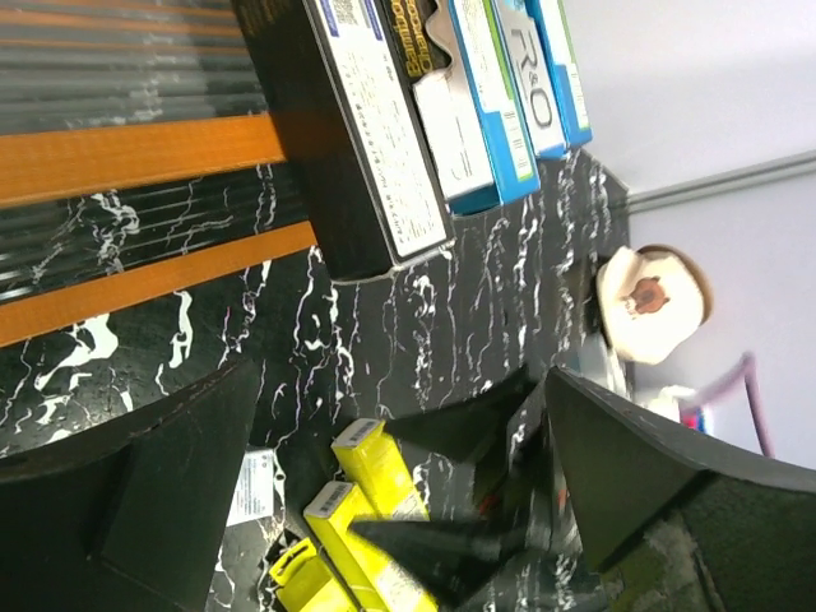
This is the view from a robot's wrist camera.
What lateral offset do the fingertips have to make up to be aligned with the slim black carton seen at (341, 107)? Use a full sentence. The arm's lateral step to align the jaws with the slim black carton seen at (341, 107) is 26 millimetres to the left.
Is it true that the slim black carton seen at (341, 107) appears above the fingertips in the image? Yep.
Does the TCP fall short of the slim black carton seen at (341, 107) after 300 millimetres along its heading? nope
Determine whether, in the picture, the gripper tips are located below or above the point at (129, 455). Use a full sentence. In the picture, the gripper tips are above the point at (129, 455).
